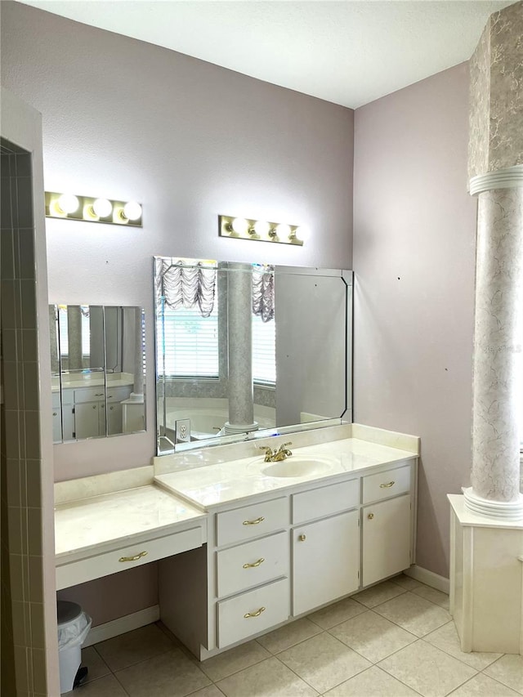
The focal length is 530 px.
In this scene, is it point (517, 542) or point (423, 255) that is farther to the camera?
point (423, 255)

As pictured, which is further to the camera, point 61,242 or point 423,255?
point 423,255

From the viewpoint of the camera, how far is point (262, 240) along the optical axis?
2.97m

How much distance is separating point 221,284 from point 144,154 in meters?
0.74

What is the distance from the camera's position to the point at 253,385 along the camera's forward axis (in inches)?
117

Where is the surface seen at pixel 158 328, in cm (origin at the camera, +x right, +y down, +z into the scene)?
(-50, -10, 261)

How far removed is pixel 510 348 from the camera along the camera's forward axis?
7.84 ft

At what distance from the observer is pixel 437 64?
2.77m

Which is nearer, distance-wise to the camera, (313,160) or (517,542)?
(517,542)

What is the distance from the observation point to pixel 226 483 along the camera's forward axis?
2508 mm

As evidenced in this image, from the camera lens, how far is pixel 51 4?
2.20 meters

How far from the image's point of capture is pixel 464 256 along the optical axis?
2791 mm

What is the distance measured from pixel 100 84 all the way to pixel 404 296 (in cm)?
192

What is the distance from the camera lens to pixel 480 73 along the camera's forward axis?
2.47 metres

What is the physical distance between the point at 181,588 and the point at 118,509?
492 millimetres

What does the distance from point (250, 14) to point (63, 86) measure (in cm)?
86

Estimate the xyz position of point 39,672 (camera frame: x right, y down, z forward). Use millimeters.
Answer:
(-664, 968, 1591)

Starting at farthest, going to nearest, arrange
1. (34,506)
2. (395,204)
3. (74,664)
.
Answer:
(395,204)
(74,664)
(34,506)

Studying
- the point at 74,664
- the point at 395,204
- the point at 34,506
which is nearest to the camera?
the point at 34,506

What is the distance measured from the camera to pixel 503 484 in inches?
95.8

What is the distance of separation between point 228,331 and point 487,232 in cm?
136

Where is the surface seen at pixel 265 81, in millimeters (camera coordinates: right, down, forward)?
(20, -1475, 2934)

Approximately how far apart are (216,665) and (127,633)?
0.50 m
